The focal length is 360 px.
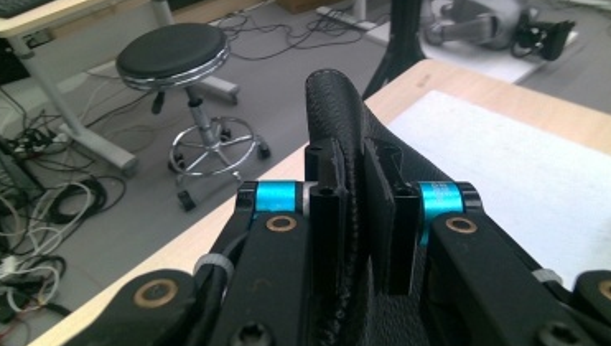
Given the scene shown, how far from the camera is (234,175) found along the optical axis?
1.35 metres

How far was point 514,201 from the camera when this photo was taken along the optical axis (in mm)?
370

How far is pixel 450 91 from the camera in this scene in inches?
21.42

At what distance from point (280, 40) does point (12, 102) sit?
1.47 m

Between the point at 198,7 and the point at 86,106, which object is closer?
the point at 86,106

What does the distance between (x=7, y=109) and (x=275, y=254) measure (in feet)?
7.76

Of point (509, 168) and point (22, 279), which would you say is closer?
point (509, 168)

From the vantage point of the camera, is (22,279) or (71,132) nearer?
(22,279)

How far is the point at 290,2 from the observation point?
2384 millimetres

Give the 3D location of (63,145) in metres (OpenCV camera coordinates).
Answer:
(-1.065, -0.121, 1.601)

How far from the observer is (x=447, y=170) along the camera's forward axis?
41.3 cm

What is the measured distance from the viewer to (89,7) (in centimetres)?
106.6

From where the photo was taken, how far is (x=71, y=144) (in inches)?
63.08

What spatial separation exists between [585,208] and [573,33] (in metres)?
2.06

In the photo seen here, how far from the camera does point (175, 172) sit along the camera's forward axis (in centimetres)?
140.9

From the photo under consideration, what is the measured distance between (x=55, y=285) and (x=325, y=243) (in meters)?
1.30

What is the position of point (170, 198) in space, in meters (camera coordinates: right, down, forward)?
(-0.489, 0.092, 1.317)
